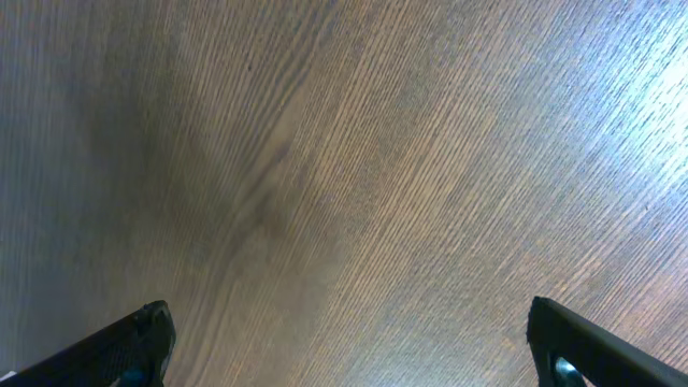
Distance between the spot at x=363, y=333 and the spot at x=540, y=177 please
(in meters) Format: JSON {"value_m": 0.15}
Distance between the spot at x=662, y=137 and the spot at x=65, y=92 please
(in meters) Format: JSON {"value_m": 0.36}
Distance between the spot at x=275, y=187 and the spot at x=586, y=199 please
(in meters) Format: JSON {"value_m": 0.18}
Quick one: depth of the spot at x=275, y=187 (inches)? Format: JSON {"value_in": 9}
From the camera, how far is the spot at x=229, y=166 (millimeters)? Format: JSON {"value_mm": 225}
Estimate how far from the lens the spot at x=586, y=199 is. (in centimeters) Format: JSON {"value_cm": 18}
